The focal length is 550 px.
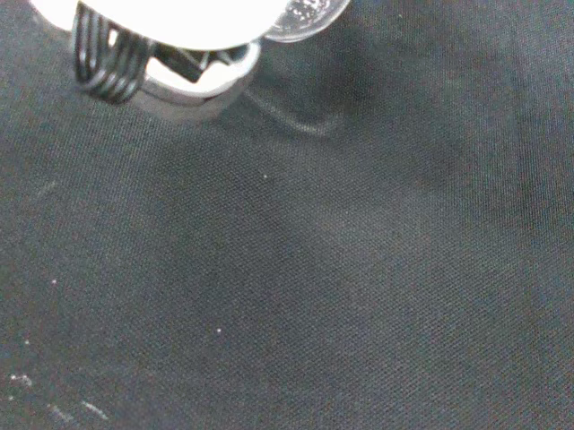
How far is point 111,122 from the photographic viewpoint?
0.135 metres

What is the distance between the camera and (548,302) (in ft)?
0.454

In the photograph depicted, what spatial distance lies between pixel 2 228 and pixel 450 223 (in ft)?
0.348

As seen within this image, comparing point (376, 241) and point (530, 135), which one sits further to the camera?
point (530, 135)

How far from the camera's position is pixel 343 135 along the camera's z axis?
14.5cm

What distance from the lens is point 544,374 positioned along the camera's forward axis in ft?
0.430

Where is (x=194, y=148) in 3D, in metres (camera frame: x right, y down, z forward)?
(-0.024, -0.017, 0.136)

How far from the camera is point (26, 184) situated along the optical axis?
12.5 cm

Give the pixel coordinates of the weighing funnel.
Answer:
[304, 13]

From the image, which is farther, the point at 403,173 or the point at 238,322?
the point at 403,173

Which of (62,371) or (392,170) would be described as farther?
(392,170)

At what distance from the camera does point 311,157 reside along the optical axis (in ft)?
0.463

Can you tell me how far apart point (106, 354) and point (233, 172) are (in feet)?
0.167

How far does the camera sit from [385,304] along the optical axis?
0.427 ft

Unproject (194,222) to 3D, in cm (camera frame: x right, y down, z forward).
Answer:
(-2.2, 0.2, 12.9)

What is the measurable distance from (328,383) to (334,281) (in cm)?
2.3

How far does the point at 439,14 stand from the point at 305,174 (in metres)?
0.071

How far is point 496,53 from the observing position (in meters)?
0.166
